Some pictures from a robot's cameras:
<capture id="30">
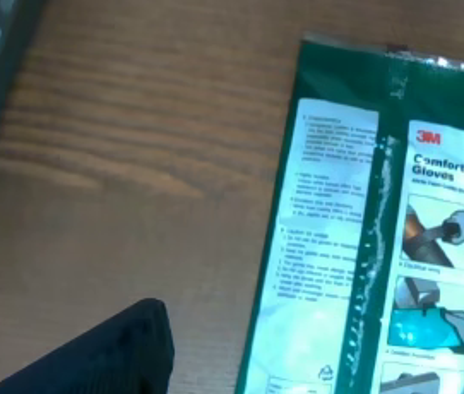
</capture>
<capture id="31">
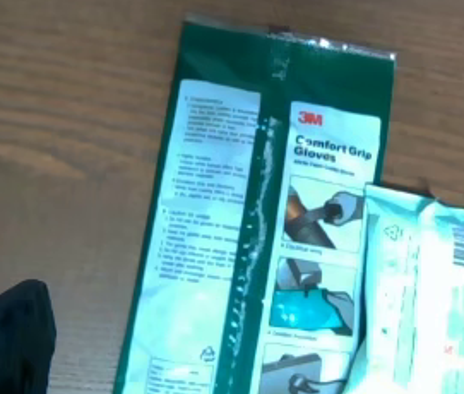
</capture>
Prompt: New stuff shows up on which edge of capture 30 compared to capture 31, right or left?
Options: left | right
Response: left

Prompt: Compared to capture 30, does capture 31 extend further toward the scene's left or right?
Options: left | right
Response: right

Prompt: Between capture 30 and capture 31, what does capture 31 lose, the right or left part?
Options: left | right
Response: left

